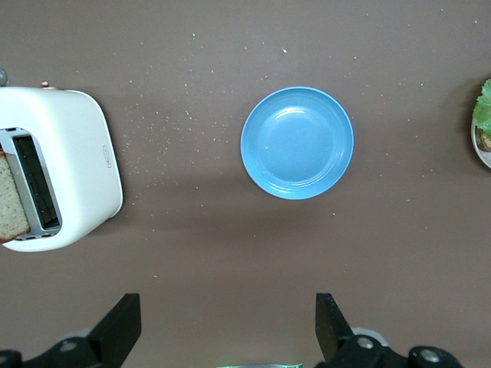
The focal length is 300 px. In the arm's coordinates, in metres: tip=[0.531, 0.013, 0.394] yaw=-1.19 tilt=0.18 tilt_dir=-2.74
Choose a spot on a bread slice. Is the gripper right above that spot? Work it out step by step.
Bread slice: at (14, 225)
Going straight down, the gripper lands at: (241, 162)
Offset right in the picture ≈ -0.293 m
Offset up in the picture ≈ -0.042 m
Picture right, in the arm's axes = (cos(yaw), sin(yaw)) = (cos(-1.19), sin(-1.19)) = (0.372, -0.928)
Picture up, in the arm's axes = (-sin(yaw), cos(yaw)) = (0.928, 0.372)
Move = offset right · picture right + offset up · picture up = -0.293 · (0.372, -0.928) + (-0.042) · (0.928, 0.372) = (-0.148, 0.256) m
Target = tip + move = (0.531, 0.013) + (-0.148, 0.256) = (0.383, 0.269) m
Distance to move = √((-0.148)² + 0.256²) = 0.296 m
Lined up (within 0.02 m)? 0.296 ≥ 0.02, so no
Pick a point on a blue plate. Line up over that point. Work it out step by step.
Blue plate: at (297, 133)
Going straight down, the gripper lands at: (241, 162)
Offset right in the picture ≈ 0.101 m
Offset up in the picture ≈ 0.051 m
Picture right, in the arm's axes = (cos(yaw), sin(yaw)) = (cos(-1.19), sin(-1.19)) = (0.372, -0.928)
Picture up, in the arm's axes = (-sin(yaw), cos(yaw)) = (0.928, 0.372)
Move = offset right · picture right + offset up · picture up = 0.101 · (0.372, -0.928) + 0.051 · (0.928, 0.372) = (0.085, -0.075) m
Target = tip + move = (0.531, 0.013) + (0.085, -0.075) = (0.616, -0.062) m
Distance to move = √(0.085² + (-0.075)²) = 0.113 m
Already lined up (within 0.02 m)? 0.113 ≥ 0.02, so no
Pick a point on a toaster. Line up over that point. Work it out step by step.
Toaster: at (55, 139)
Going straight down, the gripper lands at: (241, 162)
Offset right in the picture ≈ -0.236 m
Offset up in the picture ≈ 0.064 m
Picture right, in the arm's axes = (cos(yaw), sin(yaw)) = (cos(-1.19), sin(-1.19)) = (0.372, -0.928)
Picture up, in the arm's axes = (-sin(yaw), cos(yaw)) = (0.928, 0.372)
Move = offset right · picture right + offset up · picture up = -0.236 · (0.372, -0.928) + 0.064 · (0.928, 0.372) = (-0.028, 0.243) m
Target = tip + move = (0.531, 0.013) + (-0.028, 0.243) = (0.503, 0.256) m
Distance to move = √((-0.028)² + 0.243²) = 0.245 m
Already lined up (within 0.02 m)? 0.245 ≥ 0.02, so no
